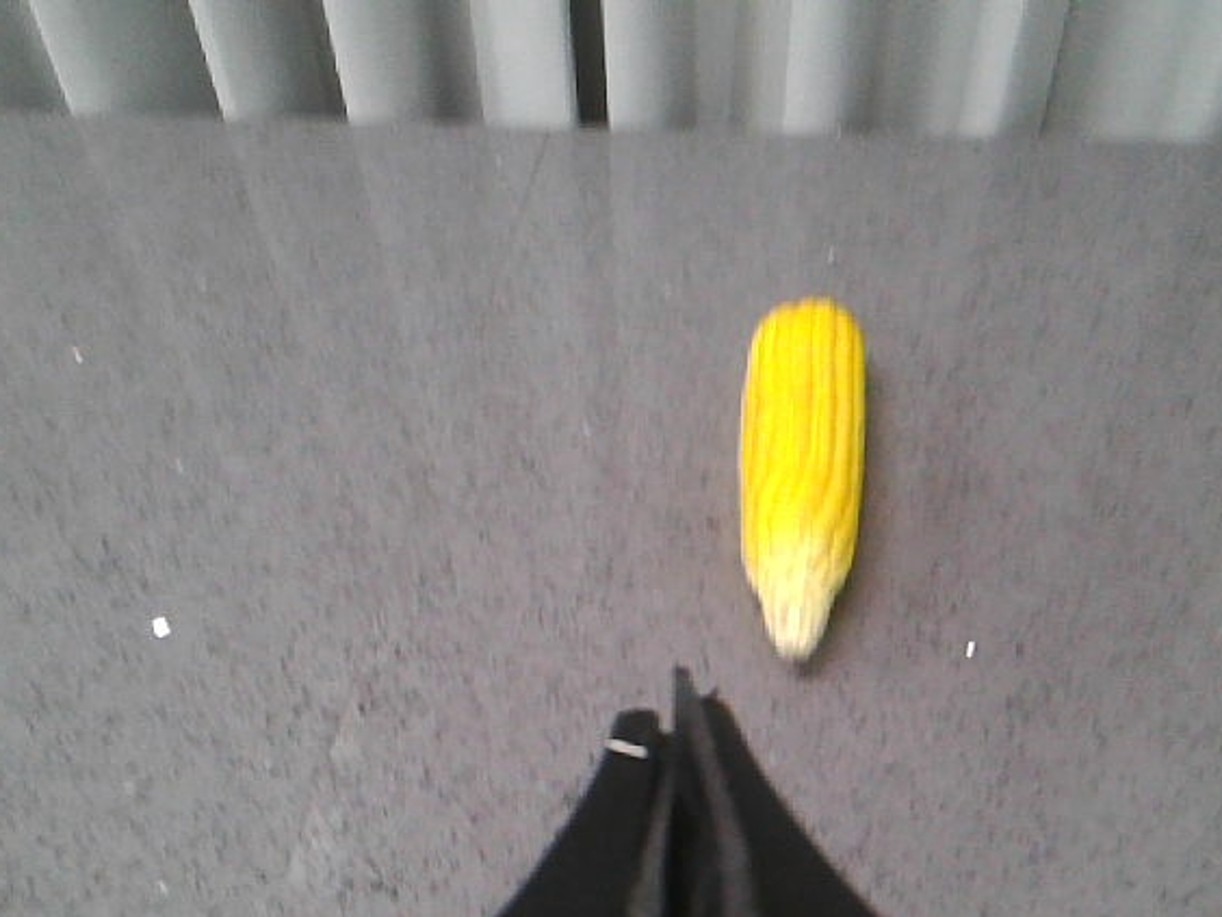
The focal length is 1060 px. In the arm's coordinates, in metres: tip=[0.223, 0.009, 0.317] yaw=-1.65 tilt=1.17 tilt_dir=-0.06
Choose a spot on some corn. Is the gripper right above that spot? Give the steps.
Corn: pixel (802, 395)
Going straight down, the gripper lands: below the picture
Gap right in the picture: about 0.045 m
Gap up in the picture: about 0.268 m
Picture right, in the arm's axes = (cos(yaw), sin(yaw)) = (cos(-1.65), sin(-1.65)) = (-0.079, -0.997)
Picture up, in the arm's axes = (-sin(yaw), cos(yaw)) = (0.997, -0.079)
Move = gap right * picture right + gap up * picture up = 0.045 * (-0.079, -0.997) + 0.268 * (0.997, -0.079) = (0.264, -0.066) m
New position = tip + move = (0.223, 0.009) + (0.264, -0.066) = (0.487, -0.057) m
Length of the move = sqrt(0.264^2 + (-0.066)^2) = 0.272 m
Lined up (within 0.02 m)? 0.272 >= 0.02, so no
